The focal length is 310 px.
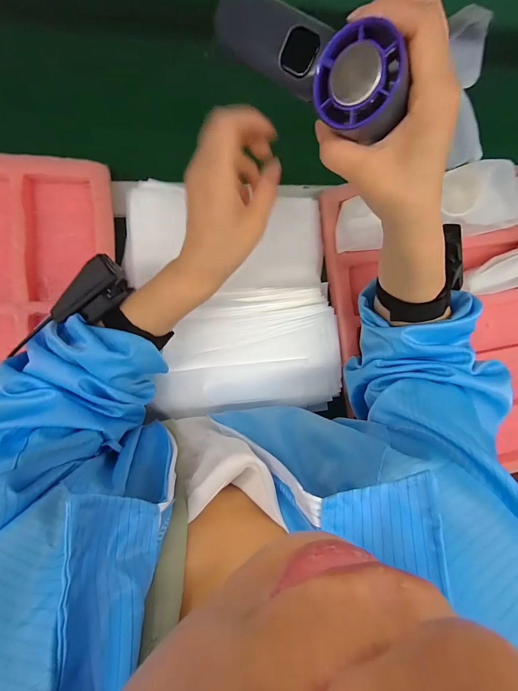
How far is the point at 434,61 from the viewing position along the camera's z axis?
0.577ft

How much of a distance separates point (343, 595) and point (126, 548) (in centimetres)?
15.4

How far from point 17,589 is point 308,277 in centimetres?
38.8

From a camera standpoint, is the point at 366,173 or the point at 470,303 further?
the point at 470,303

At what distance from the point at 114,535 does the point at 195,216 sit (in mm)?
230

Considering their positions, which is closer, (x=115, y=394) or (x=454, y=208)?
(x=115, y=394)

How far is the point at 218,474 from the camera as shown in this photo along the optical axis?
0.230 meters

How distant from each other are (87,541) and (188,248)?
221 mm

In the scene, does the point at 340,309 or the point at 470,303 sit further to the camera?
the point at 340,309

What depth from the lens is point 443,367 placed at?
1.032 feet

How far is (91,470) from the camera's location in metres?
0.231

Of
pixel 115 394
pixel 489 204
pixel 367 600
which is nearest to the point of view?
pixel 367 600

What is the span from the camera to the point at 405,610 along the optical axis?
6.3cm

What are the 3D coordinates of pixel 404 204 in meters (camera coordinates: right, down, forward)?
(0.103, -0.100, 0.222)

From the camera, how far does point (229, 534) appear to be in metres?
0.218

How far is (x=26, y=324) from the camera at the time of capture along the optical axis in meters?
0.358

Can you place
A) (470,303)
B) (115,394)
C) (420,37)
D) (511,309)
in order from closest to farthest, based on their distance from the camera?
1. (420,37)
2. (115,394)
3. (470,303)
4. (511,309)

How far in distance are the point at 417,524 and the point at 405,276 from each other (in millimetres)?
198

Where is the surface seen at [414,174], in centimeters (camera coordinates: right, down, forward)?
(10.4, -11.4, 20.9)

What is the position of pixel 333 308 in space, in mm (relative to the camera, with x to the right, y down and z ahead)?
(100, -49, 419)

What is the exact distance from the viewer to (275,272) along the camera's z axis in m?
0.419

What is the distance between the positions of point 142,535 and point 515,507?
239 millimetres

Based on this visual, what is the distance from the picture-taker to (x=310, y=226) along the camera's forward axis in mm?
416
